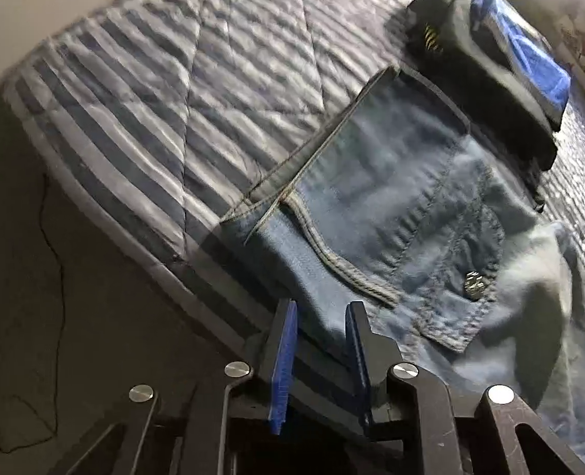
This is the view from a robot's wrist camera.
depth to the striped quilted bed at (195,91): 20.7 cm
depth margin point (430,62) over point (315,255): 11.4 cm
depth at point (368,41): 29.0 cm
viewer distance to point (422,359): 17.9 cm
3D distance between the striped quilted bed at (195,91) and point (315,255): 14.6 cm
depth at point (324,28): 27.5 cm
